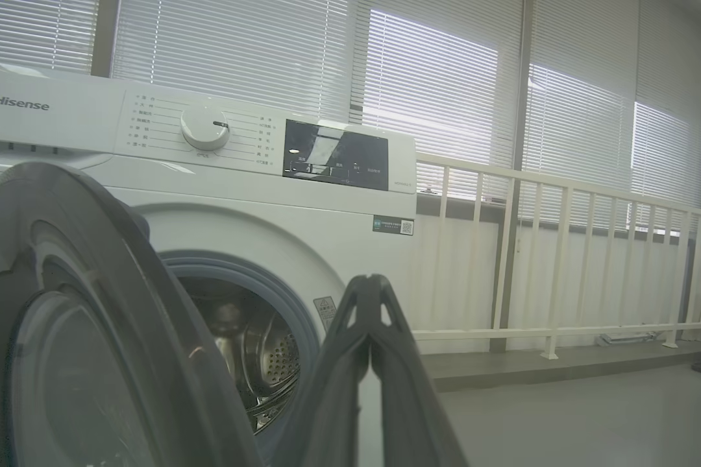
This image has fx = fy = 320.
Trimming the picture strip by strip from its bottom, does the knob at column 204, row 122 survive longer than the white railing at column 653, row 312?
Yes.

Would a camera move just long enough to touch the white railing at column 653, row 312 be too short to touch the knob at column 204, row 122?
No.

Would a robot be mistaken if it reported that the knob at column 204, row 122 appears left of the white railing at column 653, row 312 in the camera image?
No.

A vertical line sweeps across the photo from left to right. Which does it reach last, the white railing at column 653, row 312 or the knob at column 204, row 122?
The white railing.

